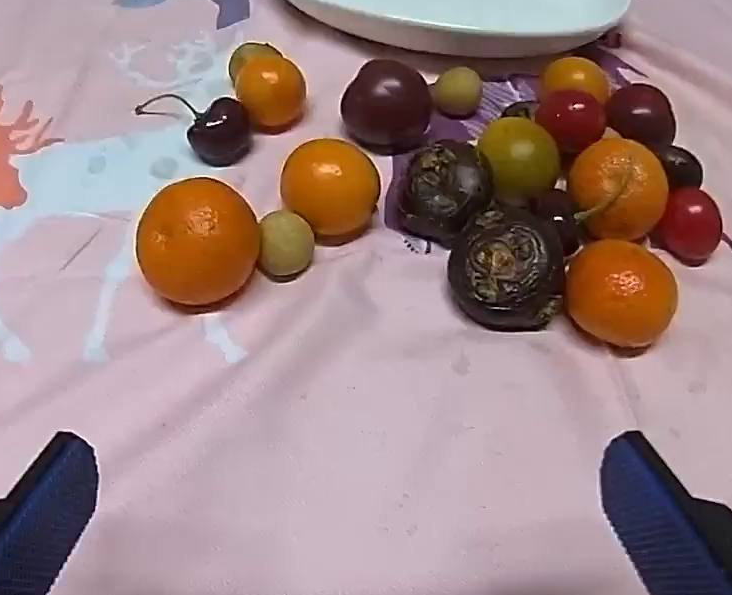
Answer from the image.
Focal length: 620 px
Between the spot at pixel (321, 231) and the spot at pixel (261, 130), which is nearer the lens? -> spot at pixel (321, 231)
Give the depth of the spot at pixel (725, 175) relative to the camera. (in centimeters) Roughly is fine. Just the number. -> 29
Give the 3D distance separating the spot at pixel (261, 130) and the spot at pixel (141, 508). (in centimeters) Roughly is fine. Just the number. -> 19
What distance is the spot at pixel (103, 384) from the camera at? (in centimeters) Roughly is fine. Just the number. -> 20
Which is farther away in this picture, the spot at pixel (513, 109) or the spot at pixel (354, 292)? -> spot at pixel (513, 109)
